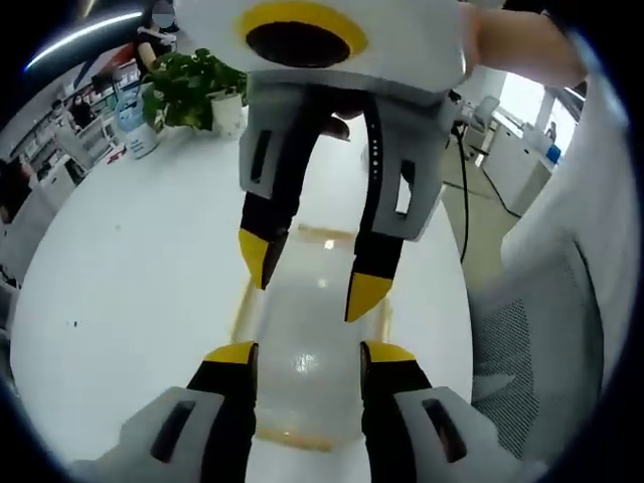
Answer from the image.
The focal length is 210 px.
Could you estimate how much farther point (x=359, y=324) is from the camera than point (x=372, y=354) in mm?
126 millimetres

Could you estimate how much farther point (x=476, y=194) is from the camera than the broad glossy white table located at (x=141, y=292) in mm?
1544 millimetres

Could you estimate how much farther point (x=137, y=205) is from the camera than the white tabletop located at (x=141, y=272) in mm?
83 millimetres

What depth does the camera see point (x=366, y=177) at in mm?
375 millimetres

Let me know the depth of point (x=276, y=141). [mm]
95 millimetres

